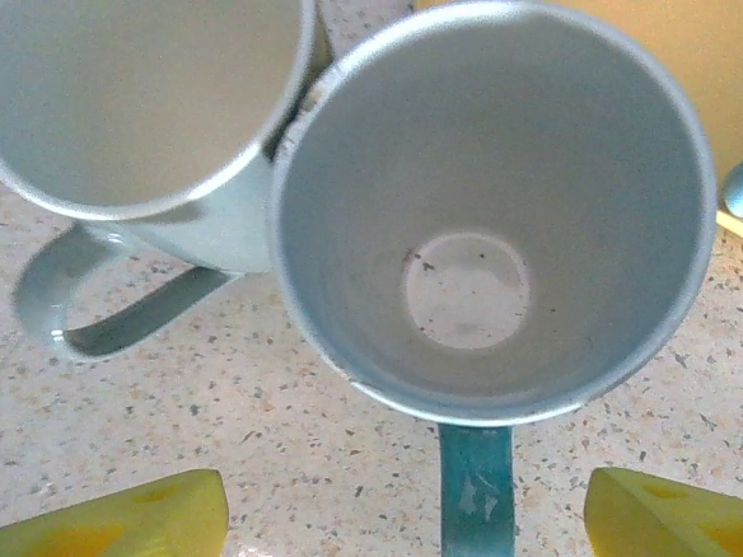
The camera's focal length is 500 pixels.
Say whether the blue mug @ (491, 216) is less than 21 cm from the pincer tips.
Yes.
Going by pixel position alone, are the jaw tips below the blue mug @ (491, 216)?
Yes.
